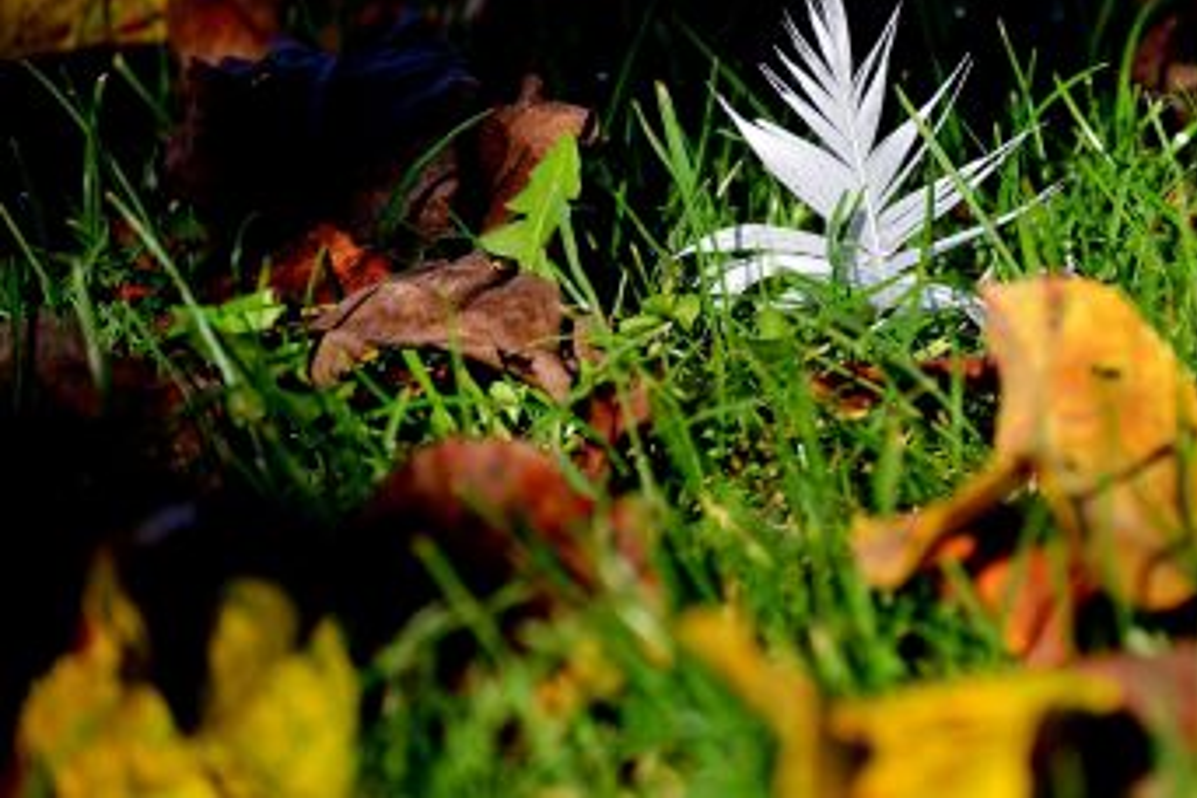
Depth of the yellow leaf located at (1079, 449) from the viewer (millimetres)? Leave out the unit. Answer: 450
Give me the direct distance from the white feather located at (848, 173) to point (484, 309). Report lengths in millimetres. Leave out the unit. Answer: 64
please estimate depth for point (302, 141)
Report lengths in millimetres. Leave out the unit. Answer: 566
